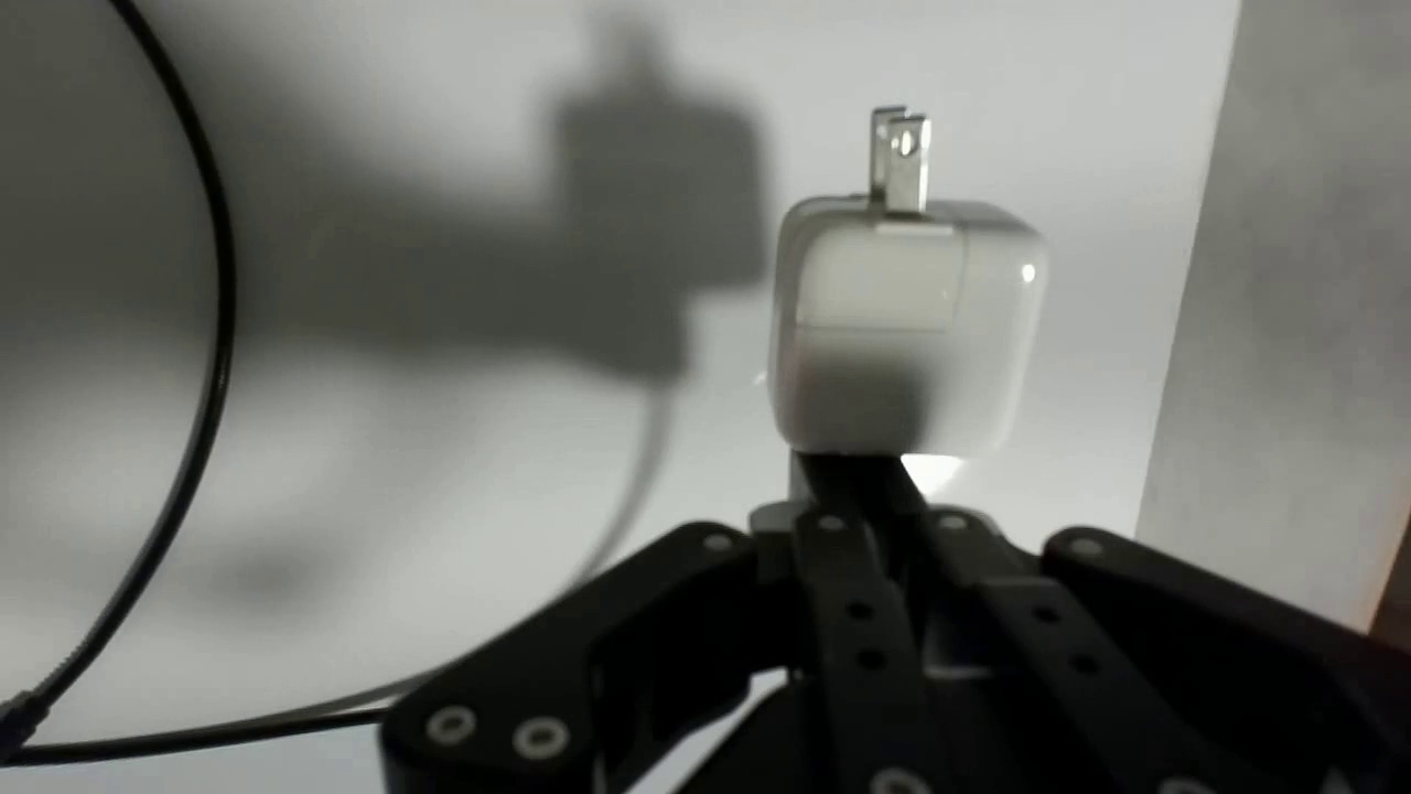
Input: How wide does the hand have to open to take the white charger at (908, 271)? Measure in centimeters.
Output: roughly 4.6 centimeters
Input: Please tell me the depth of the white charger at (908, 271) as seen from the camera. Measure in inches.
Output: 5.3 inches from the camera.
